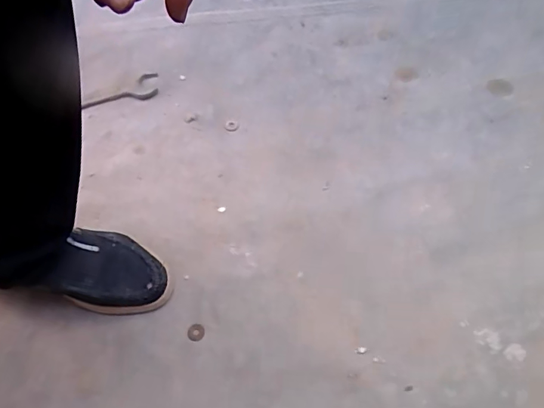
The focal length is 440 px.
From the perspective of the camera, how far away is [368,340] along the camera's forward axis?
552 mm

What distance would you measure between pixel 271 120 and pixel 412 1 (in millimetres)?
395

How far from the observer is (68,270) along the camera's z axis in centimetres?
52.1

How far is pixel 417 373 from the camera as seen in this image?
53.3 cm

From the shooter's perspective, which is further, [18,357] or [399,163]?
[399,163]

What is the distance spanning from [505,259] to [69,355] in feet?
1.902

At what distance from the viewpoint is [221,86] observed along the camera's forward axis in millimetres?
745

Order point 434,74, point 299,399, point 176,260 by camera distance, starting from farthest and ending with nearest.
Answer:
point 434,74 > point 176,260 > point 299,399

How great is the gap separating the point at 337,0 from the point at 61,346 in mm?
747

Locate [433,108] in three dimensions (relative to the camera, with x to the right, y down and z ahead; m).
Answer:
(0.261, -0.153, 0.705)

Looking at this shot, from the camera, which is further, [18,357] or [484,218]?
[484,218]

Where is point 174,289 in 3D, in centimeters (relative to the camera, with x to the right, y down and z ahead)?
(-13.0, 11.4, 58.2)

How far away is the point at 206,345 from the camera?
0.547 meters

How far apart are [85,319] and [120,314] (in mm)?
44

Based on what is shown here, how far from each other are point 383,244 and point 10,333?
1.626 feet

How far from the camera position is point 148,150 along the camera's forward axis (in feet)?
2.255

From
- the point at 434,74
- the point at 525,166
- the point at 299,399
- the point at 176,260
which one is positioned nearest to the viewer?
the point at 299,399

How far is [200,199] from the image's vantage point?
656 millimetres

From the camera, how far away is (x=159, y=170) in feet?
2.206

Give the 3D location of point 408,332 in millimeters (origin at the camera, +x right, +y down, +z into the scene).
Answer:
(174, 164, 557)

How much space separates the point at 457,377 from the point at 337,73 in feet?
1.664

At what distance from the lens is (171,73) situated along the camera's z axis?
2.486 ft

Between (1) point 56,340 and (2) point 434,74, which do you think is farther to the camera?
(2) point 434,74
